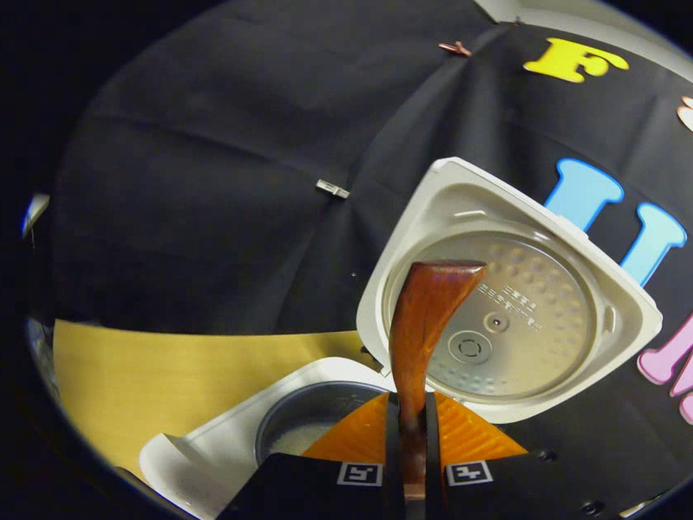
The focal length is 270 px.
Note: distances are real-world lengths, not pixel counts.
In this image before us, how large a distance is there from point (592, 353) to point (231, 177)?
34.95 inches

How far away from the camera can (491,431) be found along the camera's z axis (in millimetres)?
74

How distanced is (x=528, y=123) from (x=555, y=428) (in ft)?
2.851

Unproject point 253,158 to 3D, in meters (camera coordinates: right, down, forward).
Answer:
(-0.307, -0.350, 0.731)

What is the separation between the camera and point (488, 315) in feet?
0.622

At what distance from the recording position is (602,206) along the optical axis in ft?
1.159

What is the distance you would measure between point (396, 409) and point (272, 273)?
858mm

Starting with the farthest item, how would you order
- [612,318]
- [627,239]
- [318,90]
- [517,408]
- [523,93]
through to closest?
1. [318,90]
2. [523,93]
3. [627,239]
4. [517,408]
5. [612,318]

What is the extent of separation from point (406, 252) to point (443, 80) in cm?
77.9

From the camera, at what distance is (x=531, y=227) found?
0.140 m

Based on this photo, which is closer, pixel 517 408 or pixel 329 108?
pixel 517 408

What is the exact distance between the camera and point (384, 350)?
23.9cm

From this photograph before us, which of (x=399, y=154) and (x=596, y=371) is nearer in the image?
(x=596, y=371)

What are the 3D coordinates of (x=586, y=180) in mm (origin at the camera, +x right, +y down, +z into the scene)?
(514, -222, 377)

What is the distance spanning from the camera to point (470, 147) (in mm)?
569

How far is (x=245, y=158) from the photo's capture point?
715 mm

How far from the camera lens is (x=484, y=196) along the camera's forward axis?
0.151 meters
